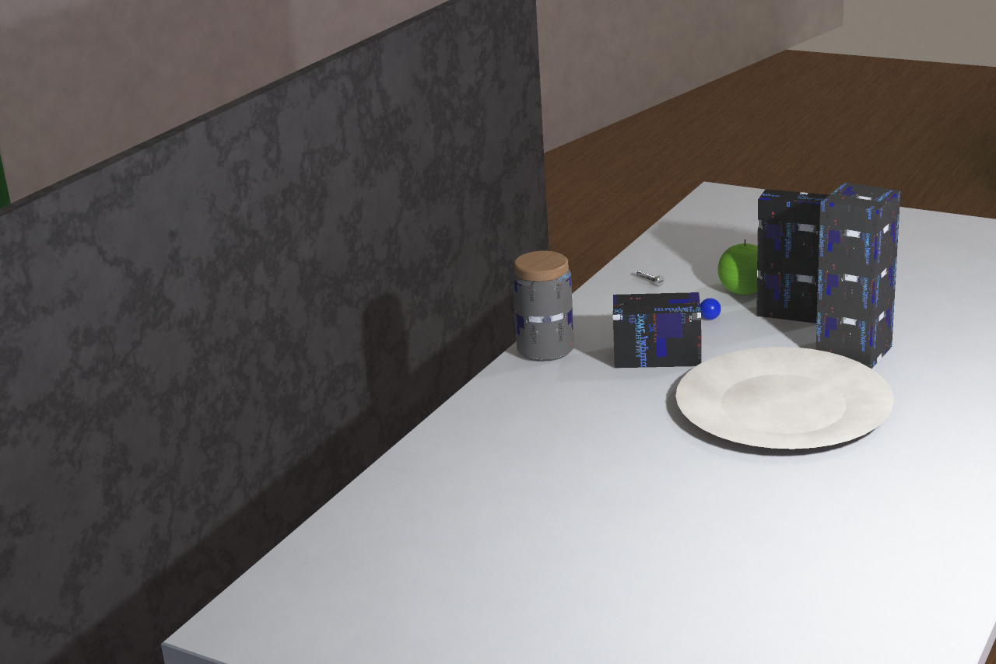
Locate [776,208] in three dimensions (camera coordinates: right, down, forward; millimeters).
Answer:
(374, -165, 2047)

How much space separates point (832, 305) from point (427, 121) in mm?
764

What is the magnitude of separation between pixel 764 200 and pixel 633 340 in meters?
0.266

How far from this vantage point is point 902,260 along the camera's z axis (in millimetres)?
2267

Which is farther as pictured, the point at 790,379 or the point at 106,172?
the point at 790,379

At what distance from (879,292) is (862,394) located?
0.455ft

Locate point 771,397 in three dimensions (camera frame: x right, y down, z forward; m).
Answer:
(0.341, 0.082, 1.908)

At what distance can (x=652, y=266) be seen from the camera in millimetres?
2307

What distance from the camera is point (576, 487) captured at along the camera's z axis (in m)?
1.755

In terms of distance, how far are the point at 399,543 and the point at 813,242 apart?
73.8 centimetres

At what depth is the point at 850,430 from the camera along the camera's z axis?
1806 mm

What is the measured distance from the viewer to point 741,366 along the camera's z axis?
1.974 metres

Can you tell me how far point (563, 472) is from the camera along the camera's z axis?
1.786 m

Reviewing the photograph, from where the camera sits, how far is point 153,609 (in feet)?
6.617

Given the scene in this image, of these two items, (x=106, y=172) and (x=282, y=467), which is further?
(x=282, y=467)

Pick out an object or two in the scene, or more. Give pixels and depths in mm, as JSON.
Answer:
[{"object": "box", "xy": [657, 330], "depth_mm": 1985}]

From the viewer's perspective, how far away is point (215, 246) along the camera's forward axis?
6.569 ft

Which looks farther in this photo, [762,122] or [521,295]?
[762,122]
